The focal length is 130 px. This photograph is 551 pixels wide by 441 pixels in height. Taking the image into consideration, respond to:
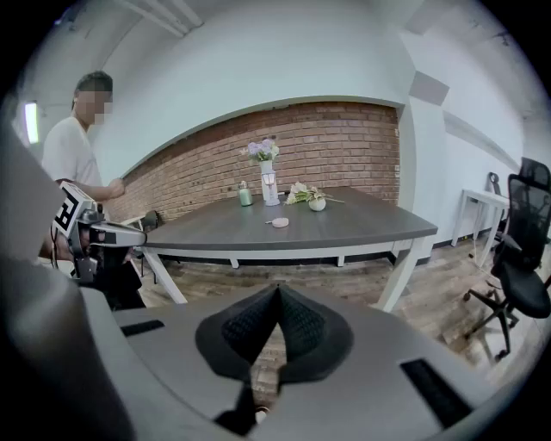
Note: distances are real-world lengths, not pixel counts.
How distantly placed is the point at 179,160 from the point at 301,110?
47.59 inches

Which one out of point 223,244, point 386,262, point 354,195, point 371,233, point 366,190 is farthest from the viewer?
point 386,262

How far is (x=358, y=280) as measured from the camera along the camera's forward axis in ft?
3.03

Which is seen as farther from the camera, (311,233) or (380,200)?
(380,200)

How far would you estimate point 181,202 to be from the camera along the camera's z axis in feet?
3.98

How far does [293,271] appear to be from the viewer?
3.811 feet

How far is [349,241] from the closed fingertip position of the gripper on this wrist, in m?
0.23

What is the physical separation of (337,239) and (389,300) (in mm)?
395

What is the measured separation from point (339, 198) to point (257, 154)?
1.547 ft

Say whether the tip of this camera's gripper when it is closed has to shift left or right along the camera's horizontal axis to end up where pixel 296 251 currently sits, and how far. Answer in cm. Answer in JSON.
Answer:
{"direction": "right", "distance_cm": 4.9}

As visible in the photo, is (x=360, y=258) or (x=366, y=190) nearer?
(x=366, y=190)

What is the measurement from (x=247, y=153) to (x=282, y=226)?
48.8cm

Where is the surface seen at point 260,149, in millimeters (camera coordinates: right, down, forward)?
(-92, -362, 613)

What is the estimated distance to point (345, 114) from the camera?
0.75 m

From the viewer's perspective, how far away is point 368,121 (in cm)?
73.0

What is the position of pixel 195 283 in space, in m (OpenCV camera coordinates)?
(-0.843, 0.643, 1.107)

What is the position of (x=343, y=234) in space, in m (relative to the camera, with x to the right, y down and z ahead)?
(0.150, 0.033, 0.279)

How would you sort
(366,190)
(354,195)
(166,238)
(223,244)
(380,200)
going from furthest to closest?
(366,190) → (354,195) → (380,200) → (166,238) → (223,244)

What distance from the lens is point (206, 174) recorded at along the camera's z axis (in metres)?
1.07

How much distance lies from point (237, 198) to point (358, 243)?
3.192 feet

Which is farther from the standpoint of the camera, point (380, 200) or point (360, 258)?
point (360, 258)

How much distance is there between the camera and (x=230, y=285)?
1.07m

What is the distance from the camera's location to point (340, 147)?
0.85 metres

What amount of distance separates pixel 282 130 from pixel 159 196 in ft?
5.12

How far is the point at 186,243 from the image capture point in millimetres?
357

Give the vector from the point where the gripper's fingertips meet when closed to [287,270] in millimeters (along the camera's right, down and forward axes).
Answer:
(97, 423, 1089)

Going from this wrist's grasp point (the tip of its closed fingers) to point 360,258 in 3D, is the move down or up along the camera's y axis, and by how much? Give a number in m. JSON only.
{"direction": "down", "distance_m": 0.322}
